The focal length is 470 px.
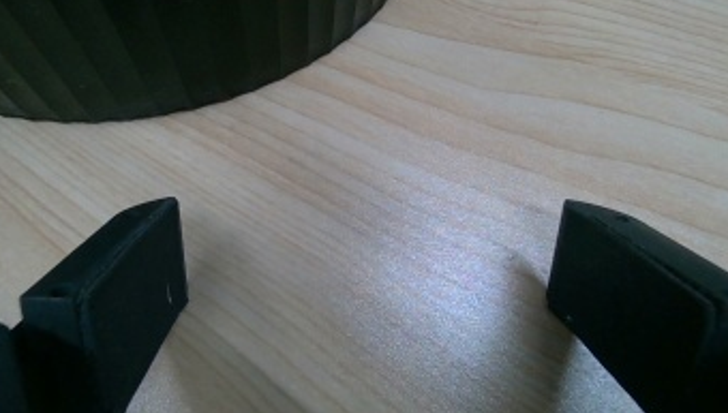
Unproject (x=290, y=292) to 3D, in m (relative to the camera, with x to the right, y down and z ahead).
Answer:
(-0.016, 0.019, 0.101)

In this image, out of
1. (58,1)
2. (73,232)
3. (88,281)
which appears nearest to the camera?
(88,281)

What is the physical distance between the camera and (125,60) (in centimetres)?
9.9

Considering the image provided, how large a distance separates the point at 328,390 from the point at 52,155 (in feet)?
0.294

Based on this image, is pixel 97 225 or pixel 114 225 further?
pixel 97 225

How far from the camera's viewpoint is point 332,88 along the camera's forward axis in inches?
5.01

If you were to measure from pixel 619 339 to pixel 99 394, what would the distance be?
7.6 centimetres

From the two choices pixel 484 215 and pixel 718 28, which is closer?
pixel 484 215

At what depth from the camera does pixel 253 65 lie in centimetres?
11.6

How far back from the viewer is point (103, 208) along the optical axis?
4.18 inches

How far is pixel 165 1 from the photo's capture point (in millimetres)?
89

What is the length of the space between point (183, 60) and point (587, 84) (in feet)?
0.357

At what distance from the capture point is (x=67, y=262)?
61 millimetres

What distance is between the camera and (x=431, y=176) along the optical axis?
11.7cm

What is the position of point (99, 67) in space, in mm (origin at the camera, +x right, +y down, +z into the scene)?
(-60, -31, 99)

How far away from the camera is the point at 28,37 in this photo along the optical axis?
0.292ft

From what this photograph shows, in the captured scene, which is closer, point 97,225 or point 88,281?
point 88,281

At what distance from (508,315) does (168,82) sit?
0.095m

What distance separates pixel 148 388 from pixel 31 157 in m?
0.068

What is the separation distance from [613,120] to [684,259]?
0.228 feet

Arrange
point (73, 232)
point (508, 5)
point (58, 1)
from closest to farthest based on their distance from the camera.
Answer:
1. point (58, 1)
2. point (73, 232)
3. point (508, 5)

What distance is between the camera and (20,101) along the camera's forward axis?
108 millimetres

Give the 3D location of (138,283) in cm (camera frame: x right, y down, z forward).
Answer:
(-3.4, 1.2, 6.8)
